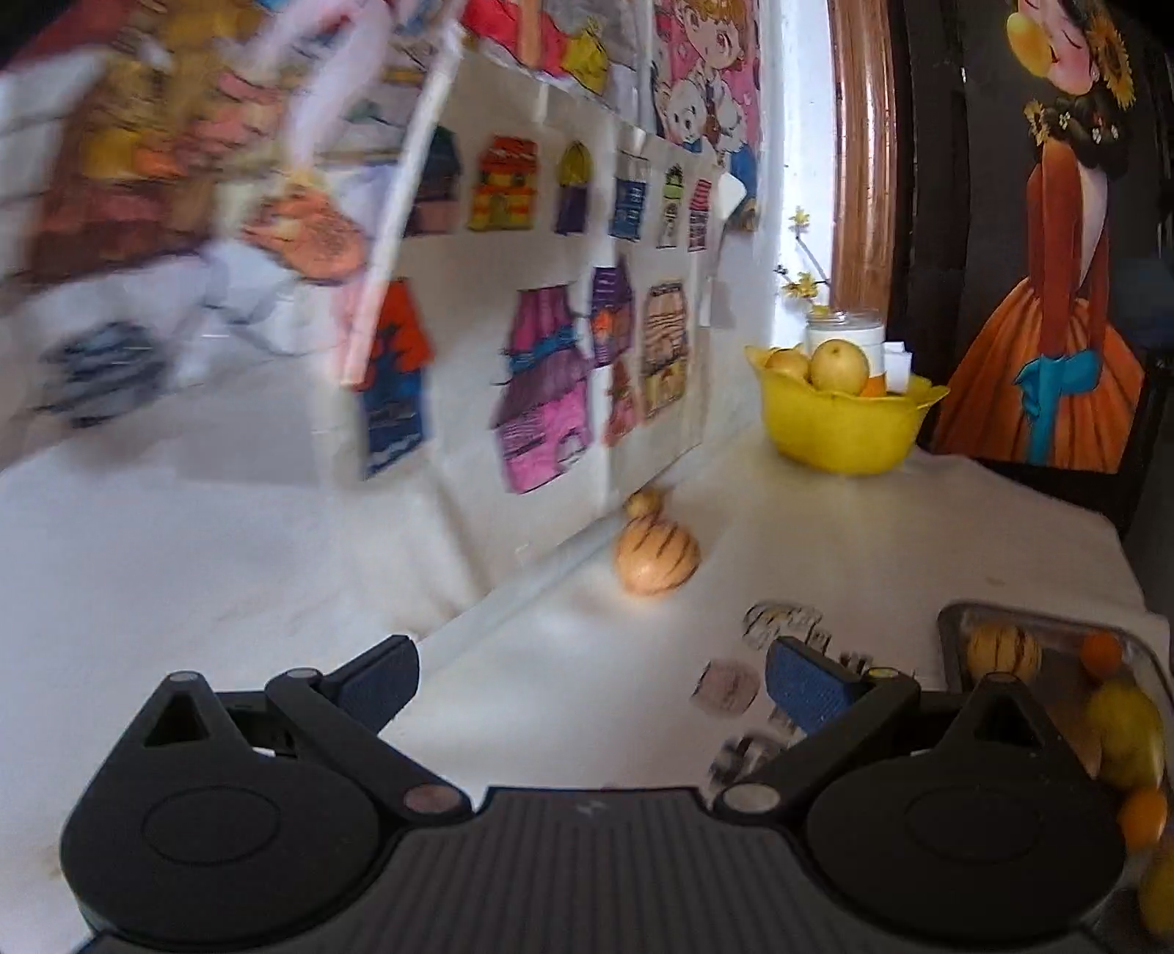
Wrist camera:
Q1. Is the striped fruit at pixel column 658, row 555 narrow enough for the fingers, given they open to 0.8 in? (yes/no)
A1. no

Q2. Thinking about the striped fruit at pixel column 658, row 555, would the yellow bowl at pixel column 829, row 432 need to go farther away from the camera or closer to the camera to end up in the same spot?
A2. closer

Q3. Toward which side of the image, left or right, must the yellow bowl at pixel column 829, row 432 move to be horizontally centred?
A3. left

